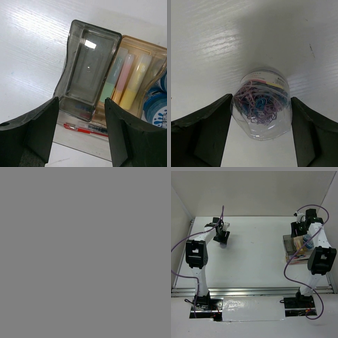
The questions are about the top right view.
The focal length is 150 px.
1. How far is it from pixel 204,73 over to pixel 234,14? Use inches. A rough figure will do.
Close to 3 inches.
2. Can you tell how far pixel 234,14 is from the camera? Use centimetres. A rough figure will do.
I'd say 15 centimetres.
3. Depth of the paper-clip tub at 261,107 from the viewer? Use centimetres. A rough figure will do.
The depth is 13 centimetres.
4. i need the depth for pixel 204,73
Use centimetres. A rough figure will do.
Roughly 18 centimetres from the viewpoint.
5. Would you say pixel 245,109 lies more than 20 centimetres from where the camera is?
no
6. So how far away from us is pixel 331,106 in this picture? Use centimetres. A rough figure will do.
It's roughly 18 centimetres from the lens.
